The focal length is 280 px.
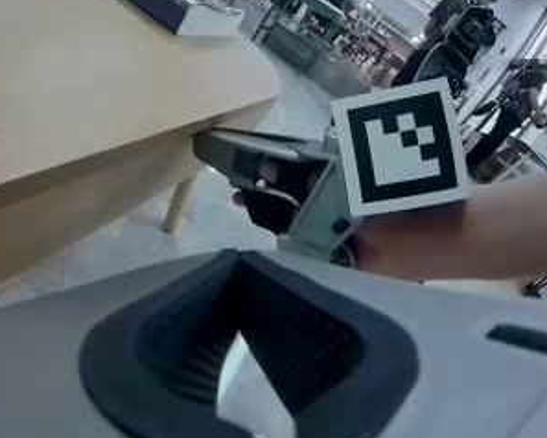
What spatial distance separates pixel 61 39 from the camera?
0.427 feet

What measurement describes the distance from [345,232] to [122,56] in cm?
20.2

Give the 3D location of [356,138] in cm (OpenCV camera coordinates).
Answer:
(4.5, -4.0, 14.2)

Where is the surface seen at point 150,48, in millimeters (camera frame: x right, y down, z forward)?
(-110, -145, 197)

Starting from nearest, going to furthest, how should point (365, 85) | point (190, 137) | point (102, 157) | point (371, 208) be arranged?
point (102, 157) → point (371, 208) → point (190, 137) → point (365, 85)

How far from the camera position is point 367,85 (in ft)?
9.102

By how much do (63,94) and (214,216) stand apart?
2.308ft

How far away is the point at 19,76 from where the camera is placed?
3.81 inches

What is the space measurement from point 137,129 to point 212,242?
2.078ft

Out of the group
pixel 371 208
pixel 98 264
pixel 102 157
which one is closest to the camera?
pixel 102 157

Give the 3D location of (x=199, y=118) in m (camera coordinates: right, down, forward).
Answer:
(-0.052, -0.068, 0.181)

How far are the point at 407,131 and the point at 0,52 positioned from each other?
23.2 cm

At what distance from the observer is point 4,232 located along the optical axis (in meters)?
0.101

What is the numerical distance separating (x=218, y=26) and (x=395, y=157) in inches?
12.94

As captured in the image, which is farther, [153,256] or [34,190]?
[153,256]

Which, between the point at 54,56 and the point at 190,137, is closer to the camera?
the point at 54,56

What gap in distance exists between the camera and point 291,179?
0.596ft

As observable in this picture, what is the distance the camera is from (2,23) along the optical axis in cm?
9.9

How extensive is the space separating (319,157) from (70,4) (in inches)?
10.11

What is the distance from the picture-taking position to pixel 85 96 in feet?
0.403

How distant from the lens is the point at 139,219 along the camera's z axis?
66.3cm

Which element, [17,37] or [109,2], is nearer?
[17,37]

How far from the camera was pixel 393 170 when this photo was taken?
5.53 inches
